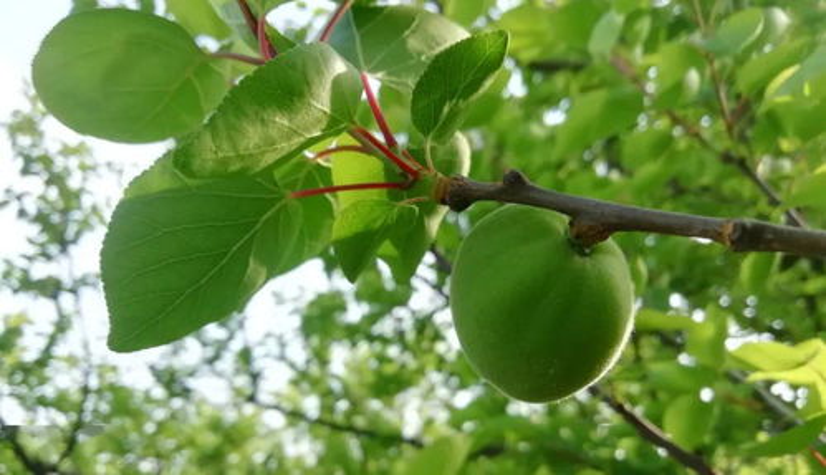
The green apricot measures 1.5 in across.
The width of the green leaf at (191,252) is 1.8 in.
